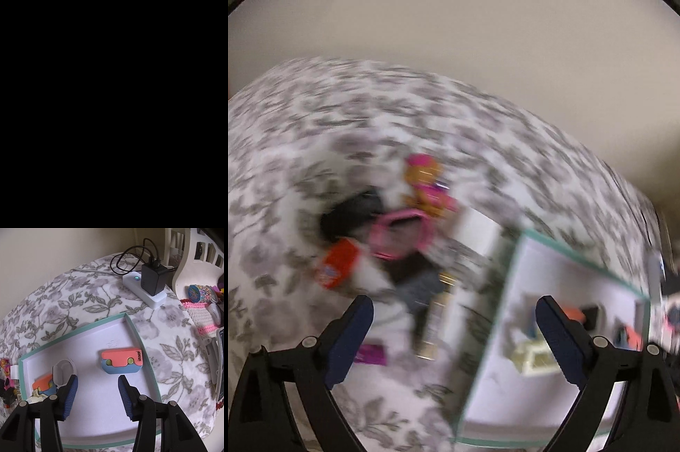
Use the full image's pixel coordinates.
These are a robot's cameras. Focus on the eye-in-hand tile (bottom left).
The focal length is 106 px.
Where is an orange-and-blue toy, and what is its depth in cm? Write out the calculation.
Location: (121, 360)
Endpoints: (101, 362), (142, 359)
Span in pixels = √((142 - 101)² + (362 - 359)²) = 41 px
Physical span ≈ 7.1 cm
Distance from the camera = focal length · physical span / span in pixels = 106 · 7.1 / 41 = 18.4 cm
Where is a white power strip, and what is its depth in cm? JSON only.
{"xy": [145, 292], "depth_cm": 19.3}
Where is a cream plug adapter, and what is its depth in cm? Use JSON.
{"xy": [35, 398], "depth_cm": 18.1}
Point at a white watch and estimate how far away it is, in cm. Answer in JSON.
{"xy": [64, 371], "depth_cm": 22.0}
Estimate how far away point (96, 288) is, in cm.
26.3
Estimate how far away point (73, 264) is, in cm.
32.4
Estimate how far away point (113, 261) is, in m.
0.291
